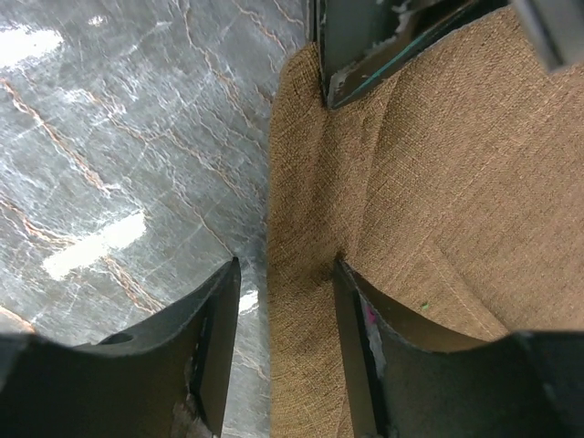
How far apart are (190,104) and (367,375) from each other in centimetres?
10.4

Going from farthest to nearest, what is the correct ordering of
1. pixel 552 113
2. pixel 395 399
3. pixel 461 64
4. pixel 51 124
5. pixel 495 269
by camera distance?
1. pixel 495 269
2. pixel 552 113
3. pixel 461 64
4. pixel 51 124
5. pixel 395 399

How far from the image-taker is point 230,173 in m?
0.139

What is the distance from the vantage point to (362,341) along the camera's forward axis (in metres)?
0.088

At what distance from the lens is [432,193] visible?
0.160m

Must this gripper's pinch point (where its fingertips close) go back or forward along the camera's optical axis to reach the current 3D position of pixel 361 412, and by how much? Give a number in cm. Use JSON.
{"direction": "back", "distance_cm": 5.7}

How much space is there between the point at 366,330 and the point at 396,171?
0.272 ft

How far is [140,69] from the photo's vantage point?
0.119m

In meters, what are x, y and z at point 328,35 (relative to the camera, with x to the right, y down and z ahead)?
(0.009, -0.044, 0.085)

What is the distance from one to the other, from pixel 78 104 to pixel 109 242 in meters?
0.050

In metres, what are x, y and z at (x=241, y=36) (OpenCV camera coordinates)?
(-0.017, -0.064, 0.123)

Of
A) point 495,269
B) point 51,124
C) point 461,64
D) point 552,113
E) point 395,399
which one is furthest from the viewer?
point 495,269

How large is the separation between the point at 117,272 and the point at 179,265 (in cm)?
2.4

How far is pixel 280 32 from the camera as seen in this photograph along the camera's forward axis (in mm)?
126

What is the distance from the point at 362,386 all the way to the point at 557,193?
6.64 inches

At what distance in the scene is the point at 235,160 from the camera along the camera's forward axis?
138mm

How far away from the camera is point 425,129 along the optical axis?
0.145 metres

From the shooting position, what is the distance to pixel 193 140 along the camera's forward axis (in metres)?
0.131

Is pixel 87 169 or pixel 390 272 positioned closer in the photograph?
pixel 87 169

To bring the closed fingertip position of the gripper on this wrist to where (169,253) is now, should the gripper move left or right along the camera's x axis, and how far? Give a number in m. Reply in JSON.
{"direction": "left", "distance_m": 0.047}

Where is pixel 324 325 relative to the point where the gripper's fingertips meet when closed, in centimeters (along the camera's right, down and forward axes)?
(1.8, 2.8, 1.5)

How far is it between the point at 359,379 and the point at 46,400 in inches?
2.97

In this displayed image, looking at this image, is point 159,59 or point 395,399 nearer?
point 395,399

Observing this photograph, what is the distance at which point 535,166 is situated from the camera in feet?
0.577

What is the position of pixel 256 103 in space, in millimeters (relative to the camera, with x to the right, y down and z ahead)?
(-12, -43, 132)

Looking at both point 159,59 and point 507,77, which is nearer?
point 159,59

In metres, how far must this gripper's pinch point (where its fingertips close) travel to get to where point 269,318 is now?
0.025
